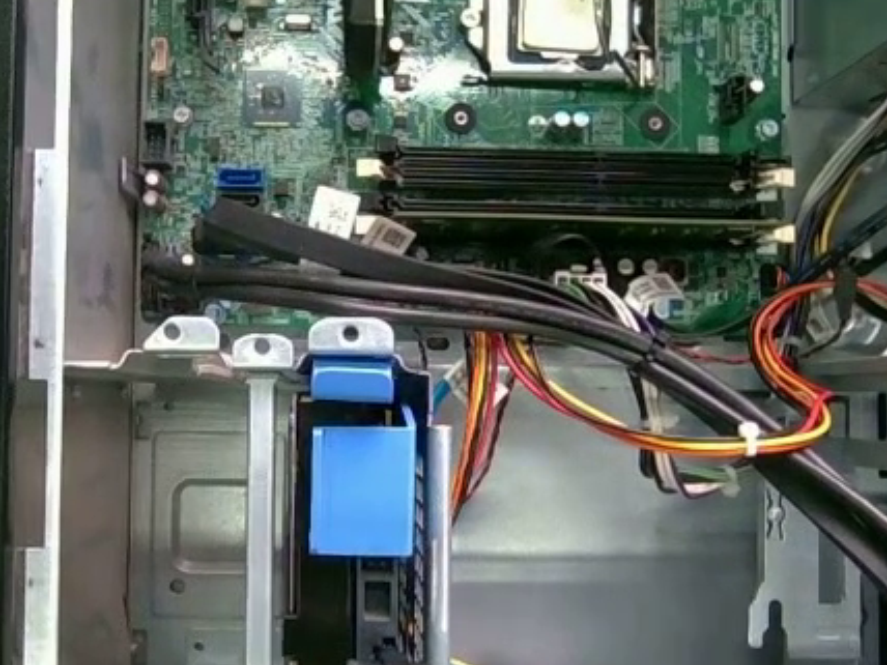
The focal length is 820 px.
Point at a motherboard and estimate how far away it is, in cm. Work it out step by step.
Position in the image: (519, 67)
Opposite edges: (146, 96), (782, 96)
Span in pixels = 782 - 146 = 636 px
Actual span: about 24.6 cm
Distance = focal length * actual span / span in pixels = 820 * 24.6 / 636 = 31.7 cm
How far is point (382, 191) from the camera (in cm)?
30.5
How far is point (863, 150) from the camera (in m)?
0.302
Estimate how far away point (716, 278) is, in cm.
31.5
